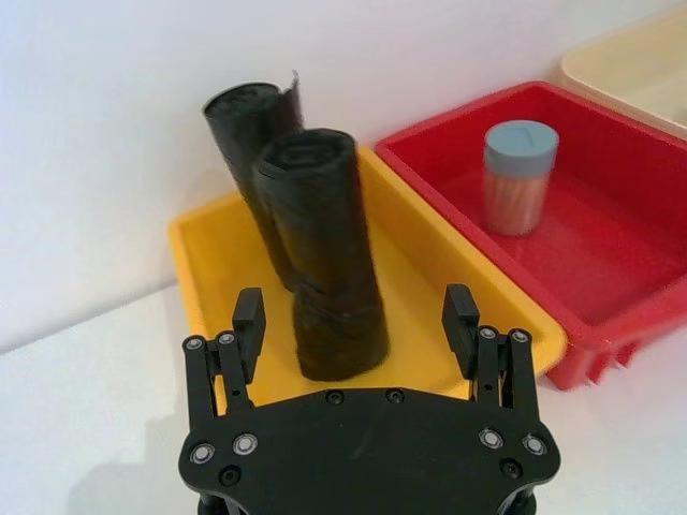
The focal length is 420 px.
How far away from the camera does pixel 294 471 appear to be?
3.80 inches

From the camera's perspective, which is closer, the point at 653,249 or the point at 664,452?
the point at 664,452

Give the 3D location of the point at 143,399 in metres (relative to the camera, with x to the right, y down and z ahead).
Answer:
(-0.146, 0.107, 0.303)

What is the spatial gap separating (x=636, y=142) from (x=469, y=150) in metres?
0.14

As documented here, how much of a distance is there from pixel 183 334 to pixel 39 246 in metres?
0.13

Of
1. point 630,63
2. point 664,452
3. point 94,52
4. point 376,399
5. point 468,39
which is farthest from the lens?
point 630,63

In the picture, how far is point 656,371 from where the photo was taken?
0.826ft

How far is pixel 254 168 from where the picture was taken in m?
0.20

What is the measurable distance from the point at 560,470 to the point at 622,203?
0.23 metres

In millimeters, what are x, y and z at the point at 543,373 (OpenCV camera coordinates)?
(124, 77, 263)

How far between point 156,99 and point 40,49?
0.07 m

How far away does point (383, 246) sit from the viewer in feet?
1.19

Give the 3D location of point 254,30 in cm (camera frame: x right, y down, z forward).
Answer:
(-6.5, -15.9, 30.2)

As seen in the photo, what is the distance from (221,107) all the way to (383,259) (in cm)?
17.4

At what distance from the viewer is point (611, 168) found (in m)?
0.34

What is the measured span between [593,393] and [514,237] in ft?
0.46

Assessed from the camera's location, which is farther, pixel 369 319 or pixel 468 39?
pixel 468 39

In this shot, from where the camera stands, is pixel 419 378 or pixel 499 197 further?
pixel 499 197

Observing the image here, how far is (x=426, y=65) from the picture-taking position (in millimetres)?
376

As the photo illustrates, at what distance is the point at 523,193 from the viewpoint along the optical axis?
320mm

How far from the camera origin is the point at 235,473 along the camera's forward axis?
0.323 feet

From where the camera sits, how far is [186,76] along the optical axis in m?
0.30

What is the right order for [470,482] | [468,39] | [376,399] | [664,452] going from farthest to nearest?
1. [468,39]
2. [664,452]
3. [376,399]
4. [470,482]
